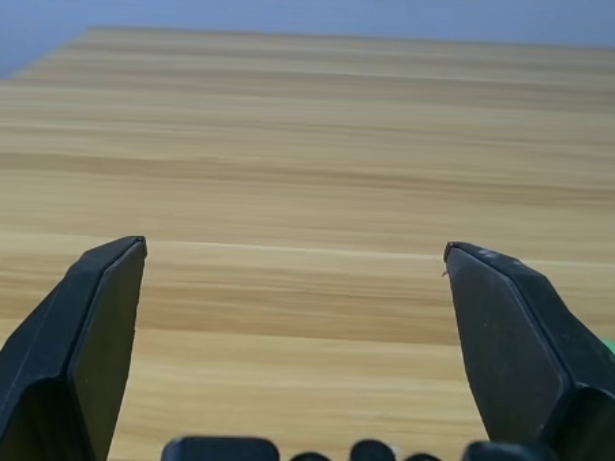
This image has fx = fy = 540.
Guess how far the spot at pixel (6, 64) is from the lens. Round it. 1.01m
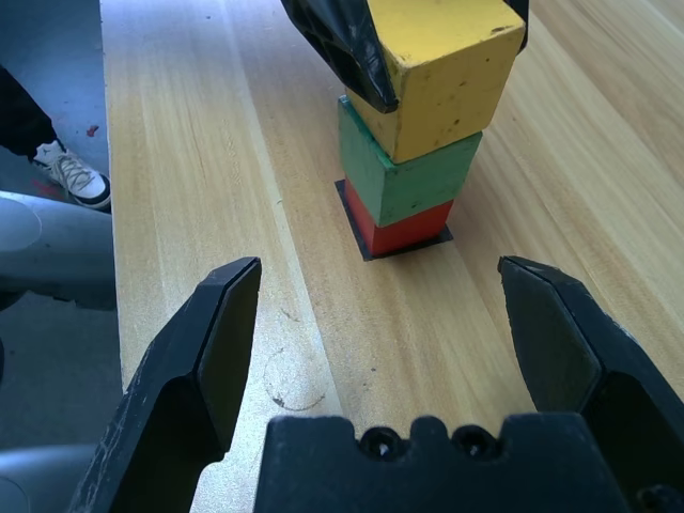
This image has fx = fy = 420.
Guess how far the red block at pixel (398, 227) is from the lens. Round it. 0.20m
